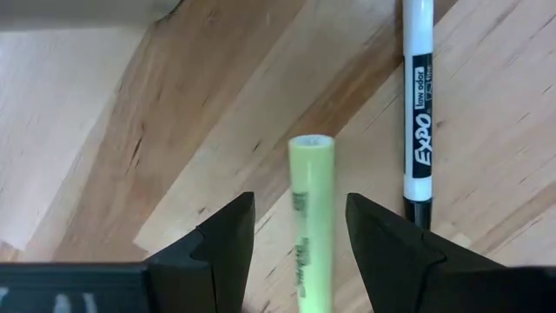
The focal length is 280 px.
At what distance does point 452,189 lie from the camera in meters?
0.13

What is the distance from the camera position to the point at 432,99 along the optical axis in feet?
0.35

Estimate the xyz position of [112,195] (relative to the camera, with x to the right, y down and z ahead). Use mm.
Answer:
(-82, 18, 137)

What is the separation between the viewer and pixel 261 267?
147 mm

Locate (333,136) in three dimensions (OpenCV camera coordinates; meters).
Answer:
(0.023, -0.010, 0.121)

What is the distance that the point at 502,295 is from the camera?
4.3cm

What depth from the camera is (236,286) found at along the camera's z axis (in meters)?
0.08

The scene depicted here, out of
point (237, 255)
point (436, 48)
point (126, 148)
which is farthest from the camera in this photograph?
point (126, 148)

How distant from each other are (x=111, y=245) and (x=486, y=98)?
18.9 centimetres

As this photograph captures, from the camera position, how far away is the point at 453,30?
10.5 centimetres

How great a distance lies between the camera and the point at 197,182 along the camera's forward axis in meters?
0.13

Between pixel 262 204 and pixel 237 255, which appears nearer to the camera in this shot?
pixel 237 255

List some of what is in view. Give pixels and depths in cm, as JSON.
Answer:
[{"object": "yellow-green marker", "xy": [312, 216], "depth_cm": 11.9}, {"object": "white Expo marker", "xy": [417, 103], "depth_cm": 10.7}]

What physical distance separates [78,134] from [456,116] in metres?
0.17

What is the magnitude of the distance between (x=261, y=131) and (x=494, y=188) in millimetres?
107

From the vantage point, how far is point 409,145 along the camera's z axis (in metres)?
0.12

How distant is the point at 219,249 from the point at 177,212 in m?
0.08

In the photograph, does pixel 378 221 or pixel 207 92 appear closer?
pixel 378 221
